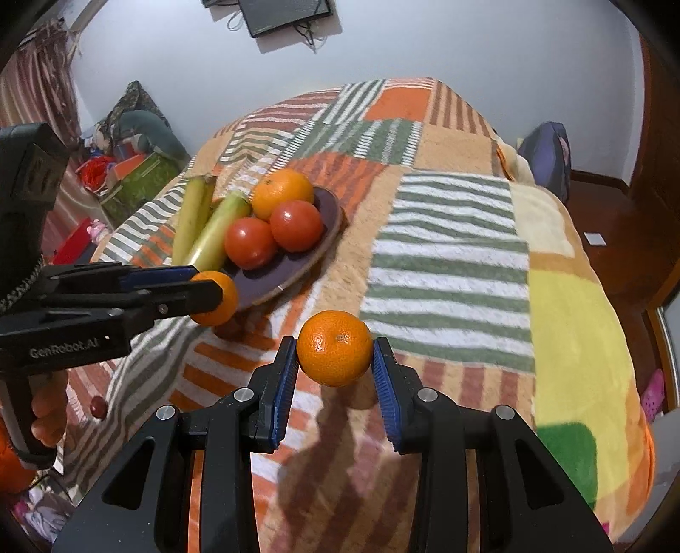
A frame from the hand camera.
Estimate the camera's range to the spot at pixel (483, 386). In inches, please. Approx. 4.6 inches.
ok so the spot at pixel (521, 121) and the spot at pixel (374, 210), which one is further away from the camera in this shot The spot at pixel (521, 121).
Give the depth of the spot at pixel (245, 108) relative to the camera. In inches, please. Approx. 44.4 inches.
How far back is the spot at pixel (457, 118) relative to the spot at pixel (364, 471), as seen by the camera, in inches? Approx. 10.1 inches.
The spot at pixel (245, 108) is how far from the spot at pixel (119, 266), in inches? Approx. 54.6 inches.
Can you tell how far the spot at pixel (119, 266) is from the camera, in inches? Approx. 5.3 inches.
